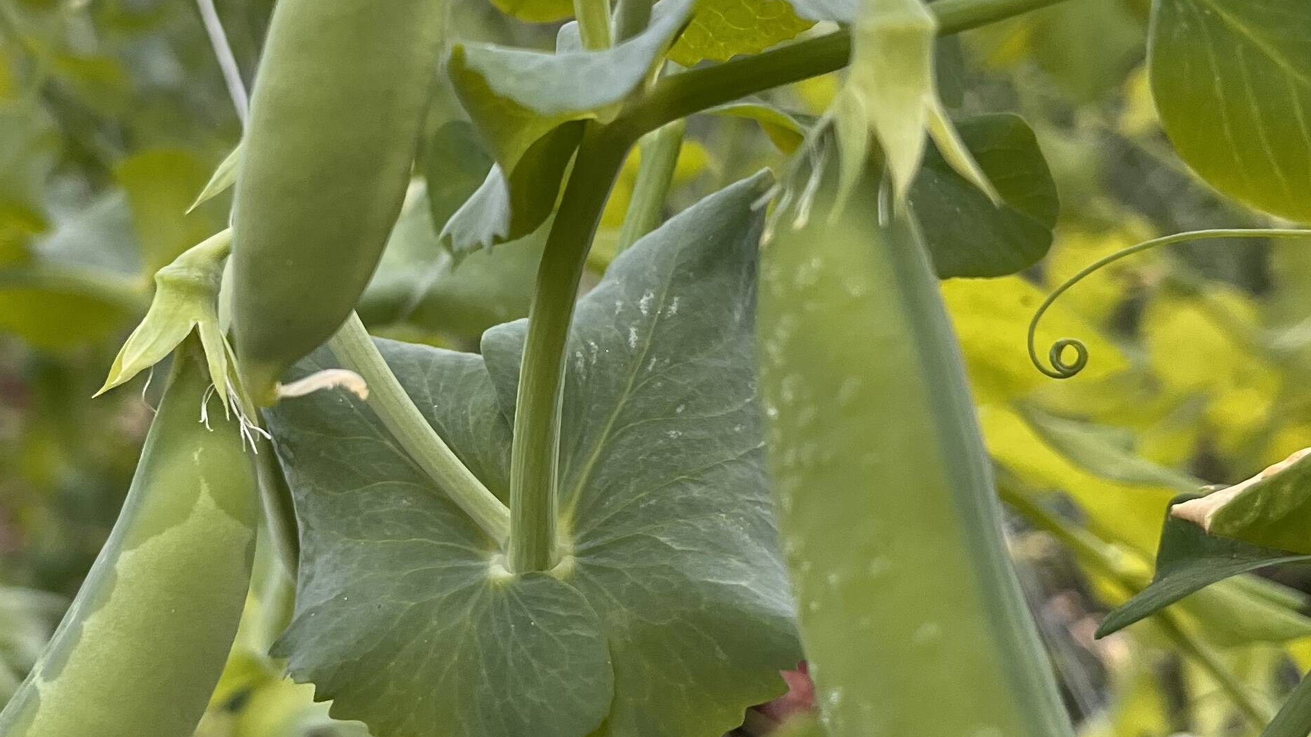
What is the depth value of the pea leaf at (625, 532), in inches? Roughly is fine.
about 9 inches
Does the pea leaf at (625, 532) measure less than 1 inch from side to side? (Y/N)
N
